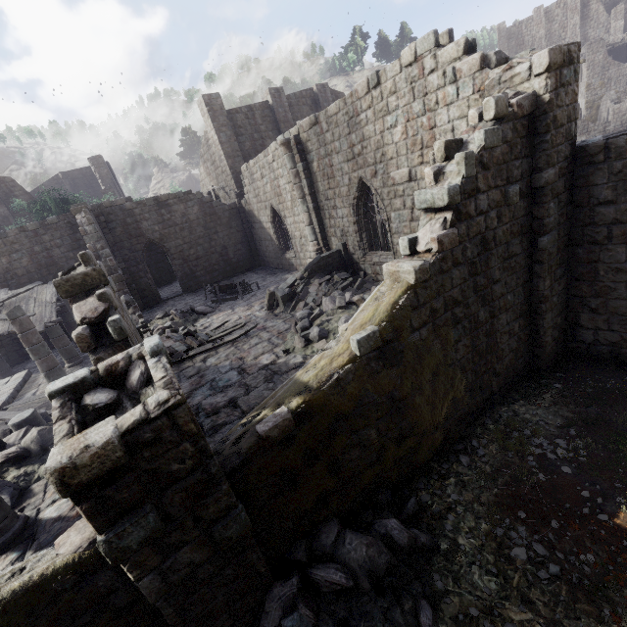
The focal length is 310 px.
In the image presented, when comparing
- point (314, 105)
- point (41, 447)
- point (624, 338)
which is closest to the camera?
point (41, 447)

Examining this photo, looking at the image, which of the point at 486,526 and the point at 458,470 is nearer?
the point at 486,526

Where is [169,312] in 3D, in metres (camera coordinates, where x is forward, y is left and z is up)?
(16.22, 7.43, 0.08)

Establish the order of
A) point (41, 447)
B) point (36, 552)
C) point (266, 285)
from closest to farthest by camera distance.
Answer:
point (36, 552)
point (41, 447)
point (266, 285)

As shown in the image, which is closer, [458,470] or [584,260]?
[458,470]

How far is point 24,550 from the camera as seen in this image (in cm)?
536

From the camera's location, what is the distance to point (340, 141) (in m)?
12.0

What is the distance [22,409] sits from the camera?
10.6 metres

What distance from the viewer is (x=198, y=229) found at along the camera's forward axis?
2202cm

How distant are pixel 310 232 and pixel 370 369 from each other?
36.7 feet

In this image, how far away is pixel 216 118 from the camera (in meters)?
21.2

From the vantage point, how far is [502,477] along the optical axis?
6.33 meters

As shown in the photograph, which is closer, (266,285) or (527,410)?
(527,410)

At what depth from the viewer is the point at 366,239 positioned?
13.4m

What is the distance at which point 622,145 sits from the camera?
6.71 meters

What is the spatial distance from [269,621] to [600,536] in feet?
17.6

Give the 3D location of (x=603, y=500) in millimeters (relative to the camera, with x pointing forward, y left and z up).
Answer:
(5523, -5118, -3288)

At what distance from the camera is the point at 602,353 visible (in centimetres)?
866

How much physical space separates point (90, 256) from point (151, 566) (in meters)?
5.20

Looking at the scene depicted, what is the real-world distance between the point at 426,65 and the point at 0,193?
42.8 metres

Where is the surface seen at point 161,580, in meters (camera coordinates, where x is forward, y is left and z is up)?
(3.80, 1.85, -3.24)

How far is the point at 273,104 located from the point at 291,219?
1158 cm

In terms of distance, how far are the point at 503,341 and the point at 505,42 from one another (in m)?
68.8
